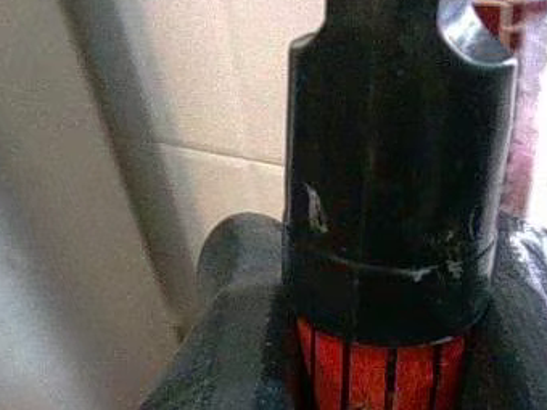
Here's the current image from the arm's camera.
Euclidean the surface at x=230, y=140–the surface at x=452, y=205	63.3 cm
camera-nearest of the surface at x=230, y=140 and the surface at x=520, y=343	The surface at x=520, y=343
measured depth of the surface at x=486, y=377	6.6 cm
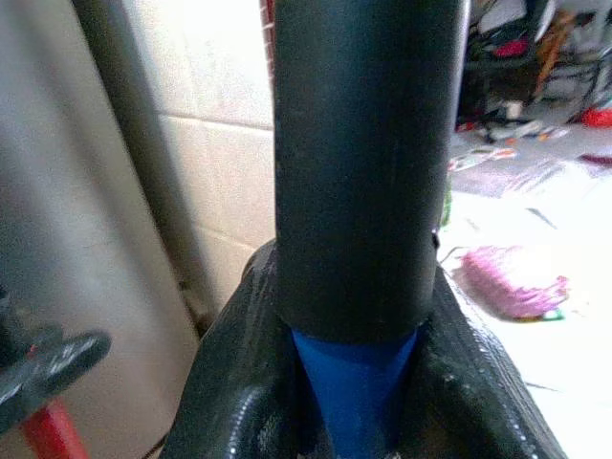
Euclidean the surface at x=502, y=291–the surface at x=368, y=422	120.8 cm
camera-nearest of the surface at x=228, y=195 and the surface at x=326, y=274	The surface at x=326, y=274
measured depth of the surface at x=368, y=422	6.2 cm
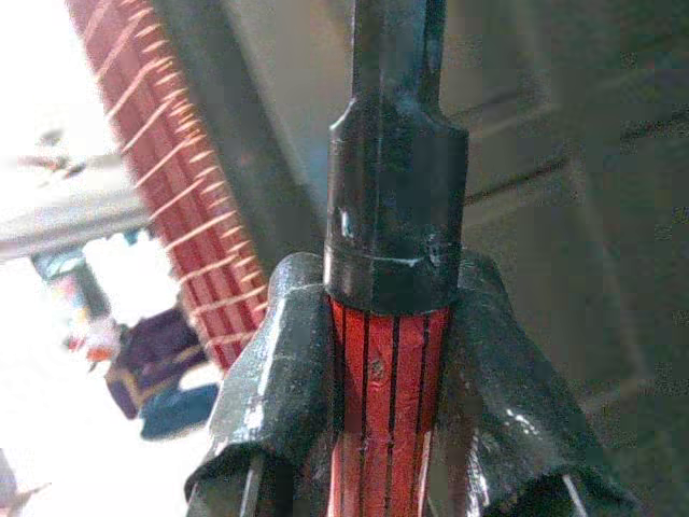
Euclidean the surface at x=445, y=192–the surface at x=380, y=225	1.1 cm
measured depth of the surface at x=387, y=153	6.3 cm
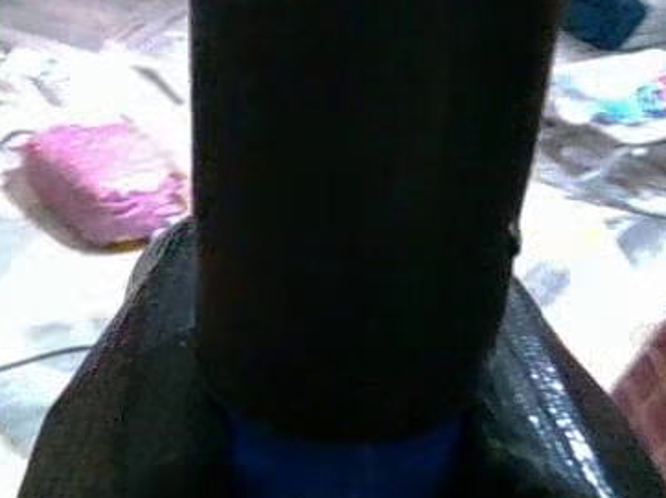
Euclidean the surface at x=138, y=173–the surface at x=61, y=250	18.6 cm
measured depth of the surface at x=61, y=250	124.2 cm
